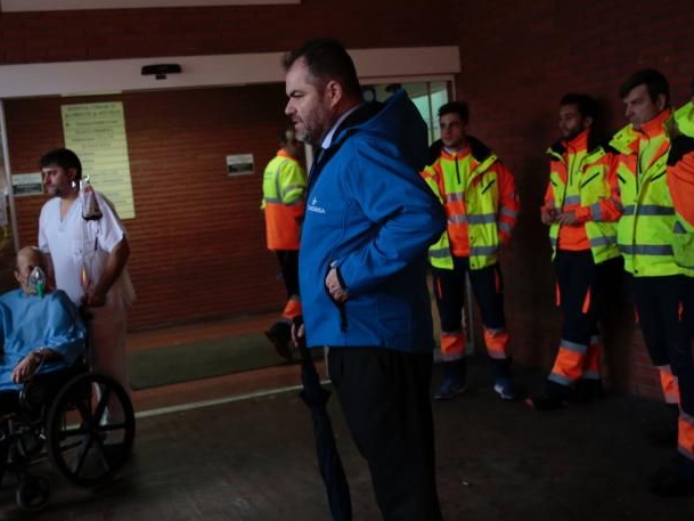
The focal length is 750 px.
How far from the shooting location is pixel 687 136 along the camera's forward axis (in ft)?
11.4

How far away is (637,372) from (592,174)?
1336mm

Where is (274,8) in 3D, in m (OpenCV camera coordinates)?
(-0.57, -1.95, 5.78)

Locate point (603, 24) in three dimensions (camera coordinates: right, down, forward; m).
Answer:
(1.62, -1.51, 5.00)

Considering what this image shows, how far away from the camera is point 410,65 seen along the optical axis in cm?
620

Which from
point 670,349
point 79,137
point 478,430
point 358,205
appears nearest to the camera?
point 358,205

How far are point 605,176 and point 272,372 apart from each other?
3128 millimetres

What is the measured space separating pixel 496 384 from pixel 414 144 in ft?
10.7

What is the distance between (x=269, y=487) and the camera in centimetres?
395

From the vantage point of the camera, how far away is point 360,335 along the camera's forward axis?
7.39ft

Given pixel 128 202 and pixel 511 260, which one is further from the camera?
pixel 128 202

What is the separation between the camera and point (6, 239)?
517cm

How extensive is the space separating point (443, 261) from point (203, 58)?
2.32m

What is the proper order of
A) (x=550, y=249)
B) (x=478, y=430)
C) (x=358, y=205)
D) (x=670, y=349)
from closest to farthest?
(x=358, y=205) → (x=670, y=349) → (x=478, y=430) → (x=550, y=249)

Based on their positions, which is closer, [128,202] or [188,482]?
[188,482]

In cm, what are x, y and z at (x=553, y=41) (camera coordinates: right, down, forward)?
(142, -152, 541)

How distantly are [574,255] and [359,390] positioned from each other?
2.99 meters

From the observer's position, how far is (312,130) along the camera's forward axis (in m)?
2.38

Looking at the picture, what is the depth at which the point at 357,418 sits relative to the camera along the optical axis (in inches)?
91.2

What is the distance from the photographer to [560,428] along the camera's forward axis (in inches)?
180

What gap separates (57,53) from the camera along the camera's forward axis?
5.12m

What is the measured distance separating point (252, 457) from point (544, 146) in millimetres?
3037

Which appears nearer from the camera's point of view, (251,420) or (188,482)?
(188,482)
